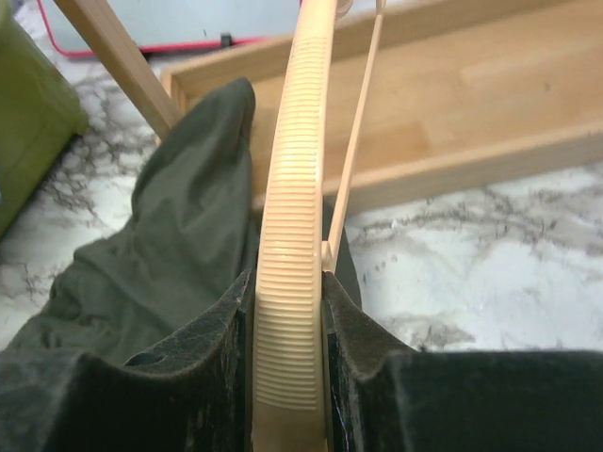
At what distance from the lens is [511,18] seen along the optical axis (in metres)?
0.492

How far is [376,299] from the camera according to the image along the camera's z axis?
385 millimetres

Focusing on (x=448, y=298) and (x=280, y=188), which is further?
(x=448, y=298)

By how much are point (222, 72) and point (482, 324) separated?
0.415 meters

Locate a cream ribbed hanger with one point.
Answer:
[290, 234]

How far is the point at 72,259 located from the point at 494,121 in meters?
0.504

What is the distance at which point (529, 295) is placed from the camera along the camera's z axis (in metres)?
0.357

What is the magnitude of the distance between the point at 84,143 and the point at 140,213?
21.7cm

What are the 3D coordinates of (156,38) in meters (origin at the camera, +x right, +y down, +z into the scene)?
(-0.204, -0.265, 0.575)

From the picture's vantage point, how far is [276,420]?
107 millimetres

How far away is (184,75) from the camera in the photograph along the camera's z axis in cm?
51.3

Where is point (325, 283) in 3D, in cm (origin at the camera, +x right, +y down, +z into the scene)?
(0.8, 1.8, 12.7)

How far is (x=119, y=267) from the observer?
41.5 cm

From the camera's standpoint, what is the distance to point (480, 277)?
373 millimetres

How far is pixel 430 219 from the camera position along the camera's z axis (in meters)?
0.408

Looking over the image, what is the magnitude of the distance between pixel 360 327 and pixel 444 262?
0.320 metres

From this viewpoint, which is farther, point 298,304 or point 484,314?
point 484,314
